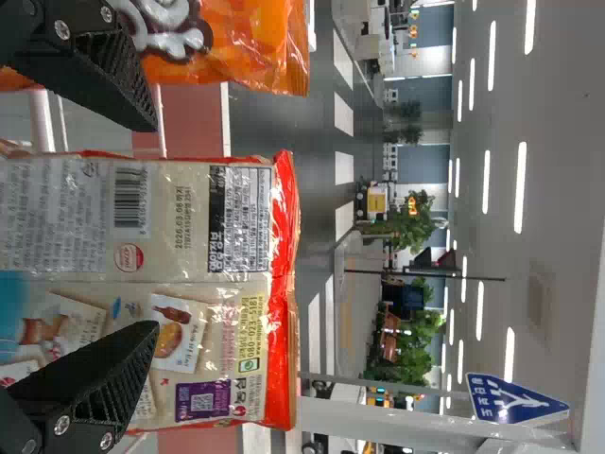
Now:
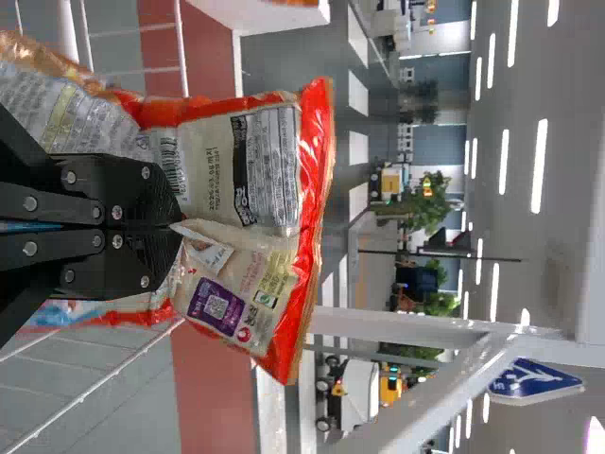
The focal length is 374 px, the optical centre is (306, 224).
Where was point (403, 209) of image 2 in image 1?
[388, 228]
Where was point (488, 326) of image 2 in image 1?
[487, 431]
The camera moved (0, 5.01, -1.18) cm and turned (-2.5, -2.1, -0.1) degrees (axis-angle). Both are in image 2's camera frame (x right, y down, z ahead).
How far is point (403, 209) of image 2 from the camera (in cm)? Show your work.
Same point in image 1: (388, 228)
Lens distortion: small
Corrected for the turn = (388, 228) rotated by (2.5, 2.1, 0.1) degrees = (403, 212)
Parallax in y = 212 - 209 = 3 px, too small to triangulate
Estimated depth ≈ 689.5 cm
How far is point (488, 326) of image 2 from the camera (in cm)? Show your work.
Same point in image 1: (487, 431)
Lens distortion: small
Corrected for the turn = (487, 431) rotated by (2.5, 2.1, 0.1) degrees = (499, 414)
Parallax in y = 414 - 326 = 88 px
Pixels from centre = 414 - 224 = 190 px
Depth = (focal length × move down - pixels from centre × move ahead) / parallax = (374 × 5.01 - 190 × (-1.18)) / 88 = (1873.74 - (-224.2)) / 88 = 2097.94 / 88 = 23.8 cm
